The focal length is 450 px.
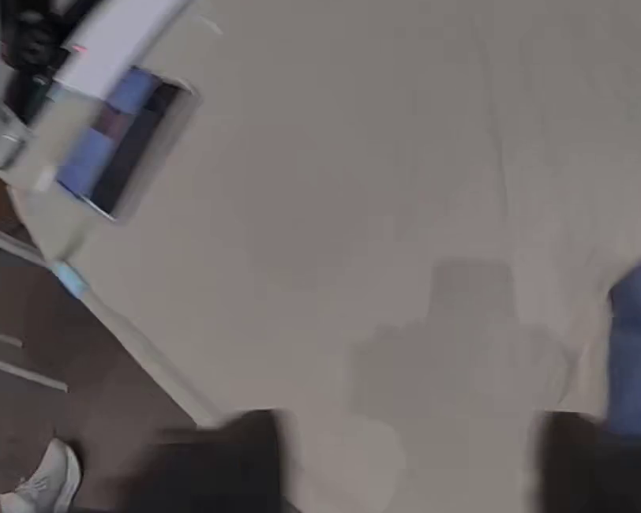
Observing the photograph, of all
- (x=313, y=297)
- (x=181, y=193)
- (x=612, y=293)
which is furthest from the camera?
(x=181, y=193)

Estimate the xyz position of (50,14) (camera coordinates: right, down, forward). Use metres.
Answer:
(-0.721, -0.574, 0.917)

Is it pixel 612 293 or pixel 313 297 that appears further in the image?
pixel 313 297

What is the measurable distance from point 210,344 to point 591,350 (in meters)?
0.273

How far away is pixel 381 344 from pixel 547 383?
4.28 inches

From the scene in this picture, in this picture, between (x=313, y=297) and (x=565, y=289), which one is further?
(x=313, y=297)

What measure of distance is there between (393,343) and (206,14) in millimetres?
471

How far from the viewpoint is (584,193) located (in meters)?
0.261

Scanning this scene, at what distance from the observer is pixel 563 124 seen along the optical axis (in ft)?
0.921

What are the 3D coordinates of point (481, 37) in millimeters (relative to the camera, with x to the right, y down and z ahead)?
(132, -187, 333)

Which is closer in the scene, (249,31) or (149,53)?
(249,31)

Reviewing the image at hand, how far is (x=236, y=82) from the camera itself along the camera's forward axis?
0.438m

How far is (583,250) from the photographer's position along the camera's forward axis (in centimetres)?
25.1

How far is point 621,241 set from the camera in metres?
0.241

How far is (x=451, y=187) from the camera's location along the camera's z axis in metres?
0.304

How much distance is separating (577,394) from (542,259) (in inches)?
3.51

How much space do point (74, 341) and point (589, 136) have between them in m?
1.491

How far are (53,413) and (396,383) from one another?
4.788 feet

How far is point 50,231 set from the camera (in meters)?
0.503

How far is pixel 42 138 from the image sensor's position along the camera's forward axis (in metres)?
0.595

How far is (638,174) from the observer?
24.7 centimetres

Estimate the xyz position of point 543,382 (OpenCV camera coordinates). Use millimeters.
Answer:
(130, 79, 240)

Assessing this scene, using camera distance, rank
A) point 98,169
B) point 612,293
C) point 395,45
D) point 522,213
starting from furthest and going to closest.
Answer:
point 98,169
point 395,45
point 522,213
point 612,293
